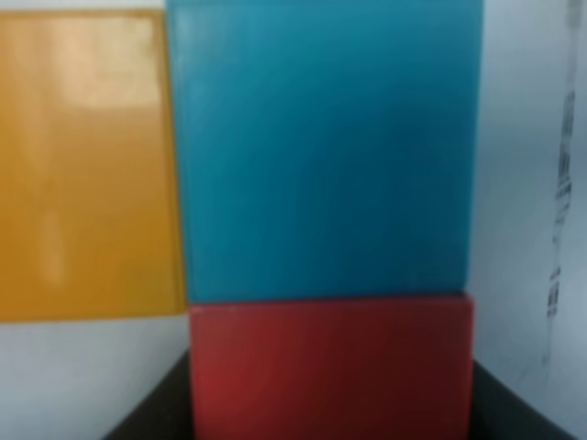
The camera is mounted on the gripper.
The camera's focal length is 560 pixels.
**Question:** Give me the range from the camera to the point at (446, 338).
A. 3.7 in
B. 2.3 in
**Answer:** A

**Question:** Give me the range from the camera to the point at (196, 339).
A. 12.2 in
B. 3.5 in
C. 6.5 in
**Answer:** B

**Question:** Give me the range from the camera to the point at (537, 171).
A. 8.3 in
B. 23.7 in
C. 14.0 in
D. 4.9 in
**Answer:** D

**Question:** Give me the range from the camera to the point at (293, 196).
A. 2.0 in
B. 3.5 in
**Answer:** B

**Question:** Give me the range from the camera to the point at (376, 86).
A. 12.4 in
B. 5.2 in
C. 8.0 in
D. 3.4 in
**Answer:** D

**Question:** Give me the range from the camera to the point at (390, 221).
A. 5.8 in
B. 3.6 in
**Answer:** B

